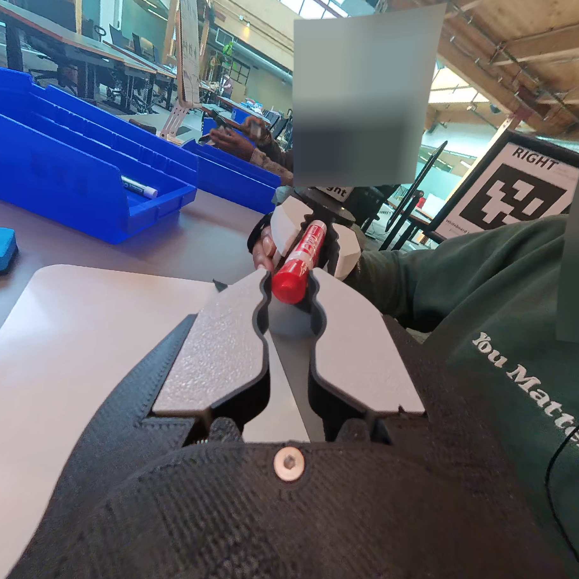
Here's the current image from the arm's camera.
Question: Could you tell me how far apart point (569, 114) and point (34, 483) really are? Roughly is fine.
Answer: Roughly 7.32 m in a straight line.

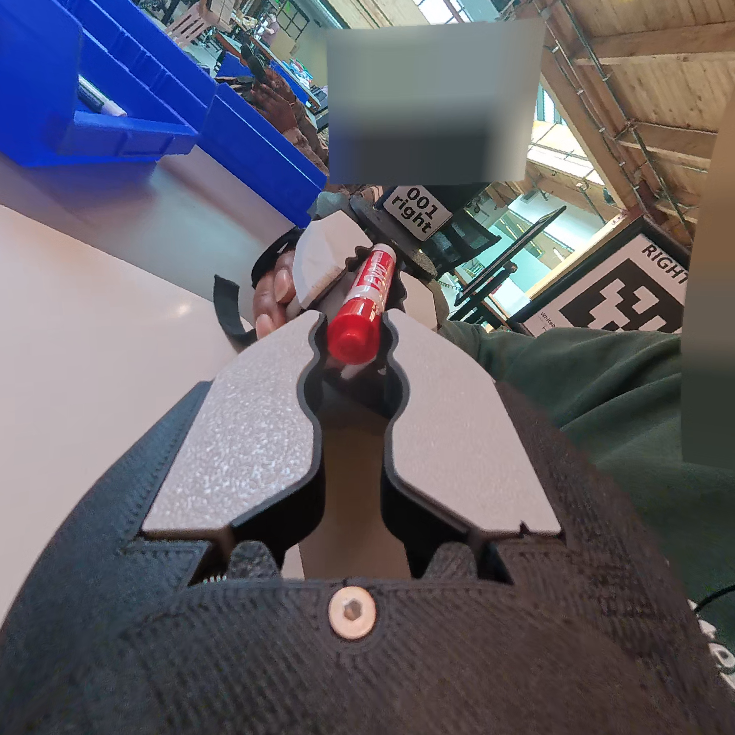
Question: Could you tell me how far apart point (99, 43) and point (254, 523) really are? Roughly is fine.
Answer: Roughly 0.52 m in a straight line.

